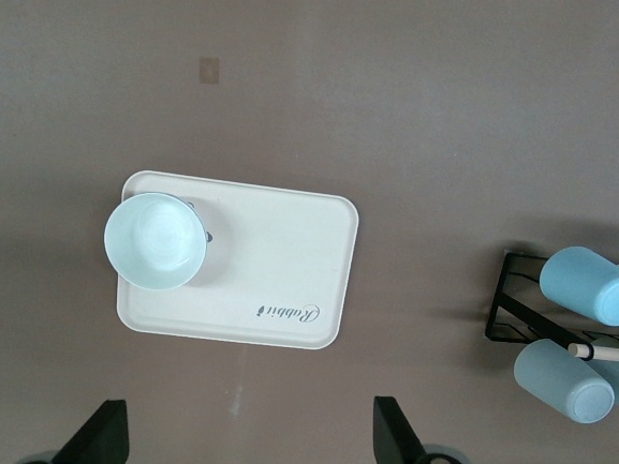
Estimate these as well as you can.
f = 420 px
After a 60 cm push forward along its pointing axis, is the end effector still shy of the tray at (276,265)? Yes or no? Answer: no
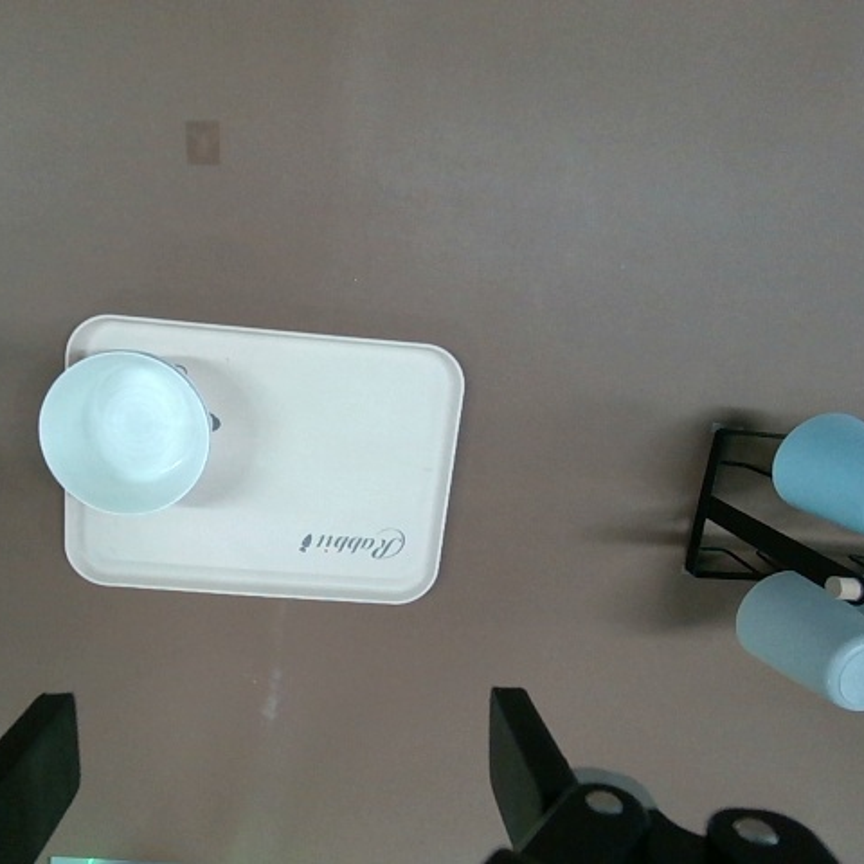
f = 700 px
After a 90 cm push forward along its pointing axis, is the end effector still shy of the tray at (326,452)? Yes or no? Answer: no
